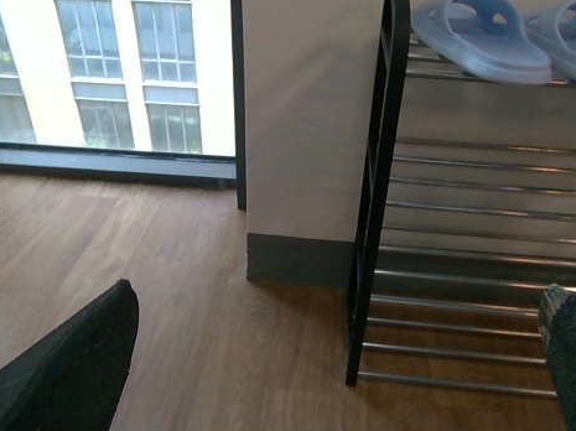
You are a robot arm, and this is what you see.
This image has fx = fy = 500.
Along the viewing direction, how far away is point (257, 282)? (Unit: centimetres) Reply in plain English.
The distance between the lens and point (257, 282) is 90.5 centimeters.
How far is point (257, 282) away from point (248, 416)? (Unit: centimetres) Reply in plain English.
Measured in 3D, the distance from point (257, 282) to point (248, 416) is 26.3 centimeters.
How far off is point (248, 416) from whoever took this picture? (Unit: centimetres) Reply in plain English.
Point (248, 416) lies at roughly 69.2 centimeters from the camera.
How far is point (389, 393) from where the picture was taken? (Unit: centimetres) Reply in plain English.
Seen from the camera, point (389, 393) lies at a depth of 72.6 centimeters.
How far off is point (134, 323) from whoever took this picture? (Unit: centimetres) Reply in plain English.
Point (134, 323) lies at roughly 10.0 centimeters from the camera.
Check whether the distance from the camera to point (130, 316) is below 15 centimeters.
Yes.
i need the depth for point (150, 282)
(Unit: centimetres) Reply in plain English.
From the viewpoint of this photo, point (150, 282) is 90.4 centimeters away.
